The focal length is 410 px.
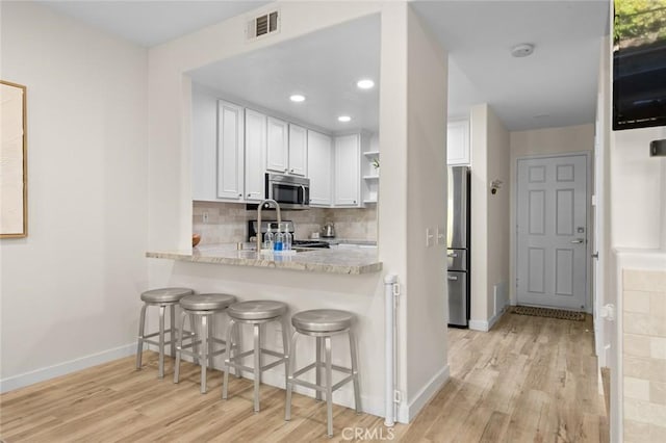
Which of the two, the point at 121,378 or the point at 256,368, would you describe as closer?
the point at 256,368

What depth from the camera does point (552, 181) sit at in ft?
18.1

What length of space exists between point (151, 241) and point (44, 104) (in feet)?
4.12

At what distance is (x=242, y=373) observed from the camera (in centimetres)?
297

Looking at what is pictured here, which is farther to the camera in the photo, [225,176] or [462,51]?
[225,176]

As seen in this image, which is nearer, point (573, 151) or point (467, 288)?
point (467, 288)

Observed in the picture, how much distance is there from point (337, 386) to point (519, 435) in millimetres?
1008

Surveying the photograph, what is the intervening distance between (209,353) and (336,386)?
1167 mm

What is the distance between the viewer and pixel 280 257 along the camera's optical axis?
107 inches

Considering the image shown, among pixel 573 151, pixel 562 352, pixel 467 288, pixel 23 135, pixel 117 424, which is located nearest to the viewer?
pixel 117 424

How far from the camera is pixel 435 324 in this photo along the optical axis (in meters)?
2.82

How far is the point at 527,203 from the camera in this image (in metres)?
5.66

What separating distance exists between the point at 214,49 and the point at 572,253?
4.93m

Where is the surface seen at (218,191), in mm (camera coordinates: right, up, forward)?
(-1119, 289, 4035)

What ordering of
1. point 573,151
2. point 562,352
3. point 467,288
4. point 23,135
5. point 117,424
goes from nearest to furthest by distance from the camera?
point 117,424 < point 23,135 < point 562,352 < point 467,288 < point 573,151

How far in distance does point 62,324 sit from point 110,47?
2.14 m

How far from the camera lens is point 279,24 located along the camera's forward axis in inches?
109

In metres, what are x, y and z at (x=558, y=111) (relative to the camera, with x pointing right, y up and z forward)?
(2.53, 1.23, 4.66)

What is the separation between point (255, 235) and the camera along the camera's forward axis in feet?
16.1

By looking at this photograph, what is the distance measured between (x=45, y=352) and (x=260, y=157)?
2.60 m

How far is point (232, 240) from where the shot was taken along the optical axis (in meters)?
4.67

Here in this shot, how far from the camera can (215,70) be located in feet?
10.8

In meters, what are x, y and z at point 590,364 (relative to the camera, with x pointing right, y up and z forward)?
(2.07, -1.15, 3.33)
